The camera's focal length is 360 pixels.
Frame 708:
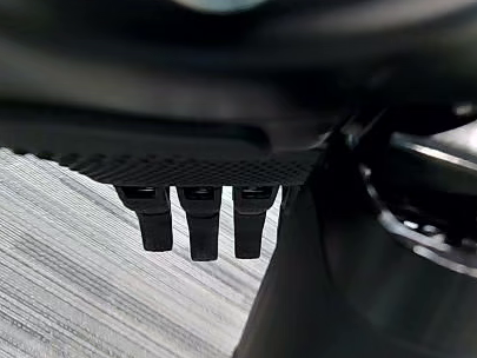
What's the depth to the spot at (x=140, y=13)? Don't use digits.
five centimetres
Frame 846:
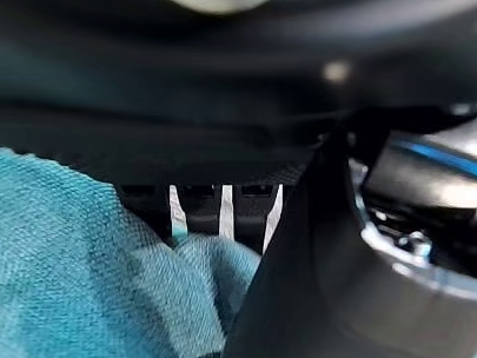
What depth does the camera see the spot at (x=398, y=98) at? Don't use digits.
six centimetres
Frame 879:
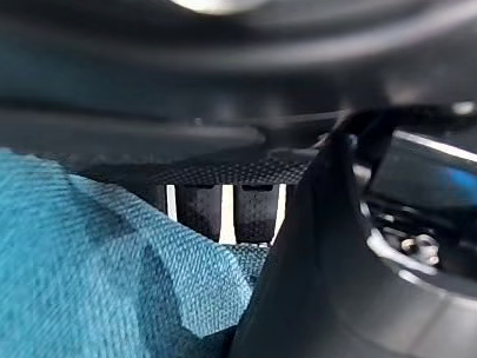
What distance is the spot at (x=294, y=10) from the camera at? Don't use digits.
six centimetres
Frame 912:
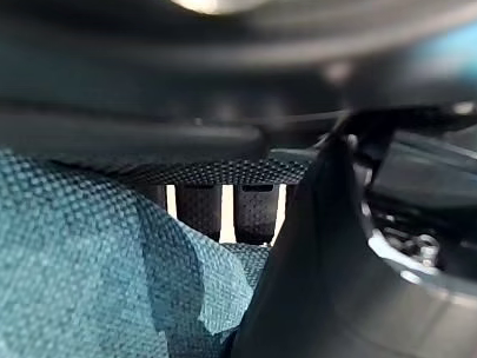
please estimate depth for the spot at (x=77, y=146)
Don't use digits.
seven centimetres
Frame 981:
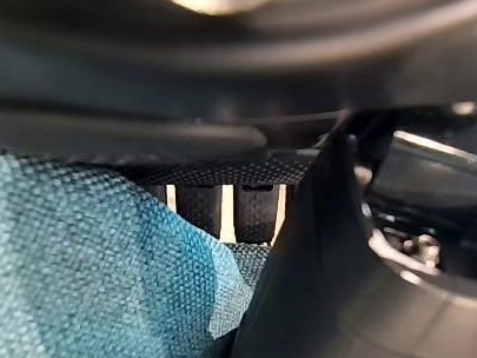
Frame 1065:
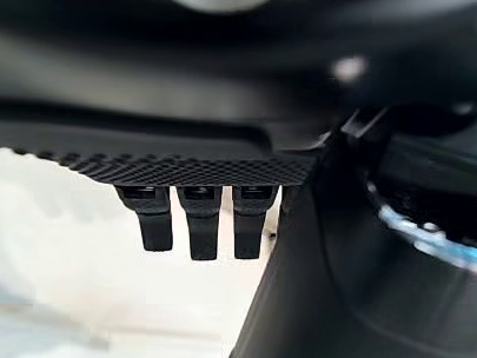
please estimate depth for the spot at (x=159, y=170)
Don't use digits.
nine centimetres
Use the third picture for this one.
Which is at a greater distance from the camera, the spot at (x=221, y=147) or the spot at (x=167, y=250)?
the spot at (x=167, y=250)
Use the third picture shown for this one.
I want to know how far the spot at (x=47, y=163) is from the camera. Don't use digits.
ten centimetres
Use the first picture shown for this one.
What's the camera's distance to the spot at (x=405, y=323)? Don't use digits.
seven centimetres
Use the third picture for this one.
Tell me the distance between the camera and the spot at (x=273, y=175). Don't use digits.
ten centimetres
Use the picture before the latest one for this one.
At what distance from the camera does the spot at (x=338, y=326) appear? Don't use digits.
seven centimetres
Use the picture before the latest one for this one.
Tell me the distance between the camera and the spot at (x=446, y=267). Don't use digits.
eight centimetres
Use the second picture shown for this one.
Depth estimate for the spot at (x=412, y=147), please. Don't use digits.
seven centimetres
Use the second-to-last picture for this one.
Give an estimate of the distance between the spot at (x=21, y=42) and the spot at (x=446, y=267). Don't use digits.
nine centimetres
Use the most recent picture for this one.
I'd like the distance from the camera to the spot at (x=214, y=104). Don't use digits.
six centimetres
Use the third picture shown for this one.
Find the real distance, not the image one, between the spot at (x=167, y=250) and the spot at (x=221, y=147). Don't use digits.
four centimetres
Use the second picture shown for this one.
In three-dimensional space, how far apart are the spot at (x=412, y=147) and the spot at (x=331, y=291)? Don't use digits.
three centimetres
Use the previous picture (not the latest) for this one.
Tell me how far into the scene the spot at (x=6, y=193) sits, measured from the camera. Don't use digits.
nine centimetres
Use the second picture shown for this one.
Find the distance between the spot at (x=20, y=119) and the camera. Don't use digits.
seven centimetres
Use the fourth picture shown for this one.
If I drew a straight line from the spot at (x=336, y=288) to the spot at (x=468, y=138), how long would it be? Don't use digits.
four centimetres
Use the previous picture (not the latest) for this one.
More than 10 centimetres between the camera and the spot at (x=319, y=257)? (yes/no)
no
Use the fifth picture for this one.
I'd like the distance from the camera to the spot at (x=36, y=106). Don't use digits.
seven centimetres
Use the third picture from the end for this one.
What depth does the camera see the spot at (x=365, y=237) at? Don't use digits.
six centimetres
